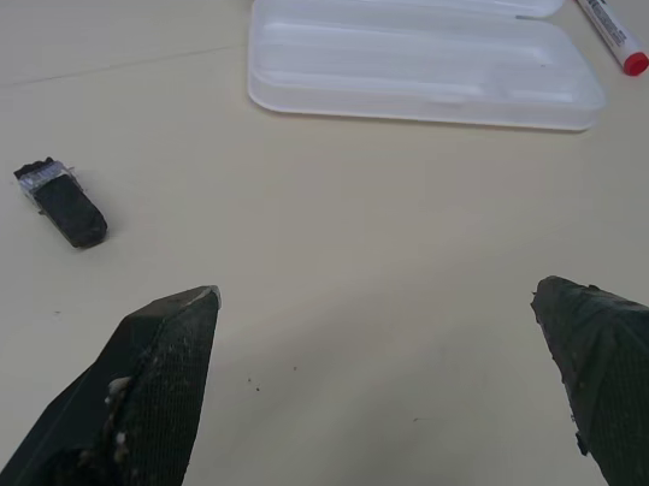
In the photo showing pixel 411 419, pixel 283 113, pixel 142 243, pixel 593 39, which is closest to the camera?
pixel 411 419

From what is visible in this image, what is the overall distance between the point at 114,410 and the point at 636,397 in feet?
0.238

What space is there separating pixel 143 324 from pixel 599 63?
1.194 ft

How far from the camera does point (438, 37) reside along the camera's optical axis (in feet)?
1.044

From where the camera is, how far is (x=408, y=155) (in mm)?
246

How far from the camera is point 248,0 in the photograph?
1.027 ft

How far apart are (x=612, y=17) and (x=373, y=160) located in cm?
23.8

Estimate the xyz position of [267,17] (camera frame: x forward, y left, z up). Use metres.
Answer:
(0.300, 0.035, 0.139)

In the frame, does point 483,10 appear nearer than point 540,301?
No

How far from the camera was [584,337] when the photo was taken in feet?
0.264

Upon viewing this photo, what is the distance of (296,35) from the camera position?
0.973ft

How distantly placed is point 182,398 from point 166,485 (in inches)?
0.52

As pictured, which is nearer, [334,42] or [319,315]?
[319,315]

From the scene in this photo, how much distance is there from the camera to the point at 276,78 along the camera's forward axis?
0.263 meters

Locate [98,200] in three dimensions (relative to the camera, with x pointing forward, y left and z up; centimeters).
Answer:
(20.5, 9.6, 1.8)

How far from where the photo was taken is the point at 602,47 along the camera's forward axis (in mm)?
342

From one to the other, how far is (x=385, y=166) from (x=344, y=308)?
0.280ft

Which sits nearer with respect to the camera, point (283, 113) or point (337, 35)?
point (283, 113)

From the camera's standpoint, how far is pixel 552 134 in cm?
27.2

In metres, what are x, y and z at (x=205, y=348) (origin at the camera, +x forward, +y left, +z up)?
(0.094, 0.023, -0.021)

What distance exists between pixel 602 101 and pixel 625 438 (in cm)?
24.9

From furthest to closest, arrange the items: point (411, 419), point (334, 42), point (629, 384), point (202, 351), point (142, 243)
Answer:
point (334, 42) → point (142, 243) → point (411, 419) → point (202, 351) → point (629, 384)

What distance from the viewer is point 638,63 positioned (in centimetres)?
31.2
